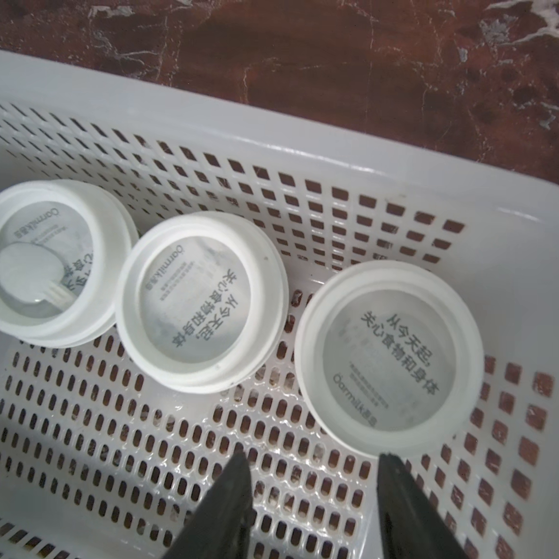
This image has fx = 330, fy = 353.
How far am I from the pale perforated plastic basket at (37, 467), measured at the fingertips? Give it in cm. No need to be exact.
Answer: 23cm.
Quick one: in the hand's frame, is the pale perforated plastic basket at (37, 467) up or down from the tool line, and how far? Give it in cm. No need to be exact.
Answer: Down 11cm.
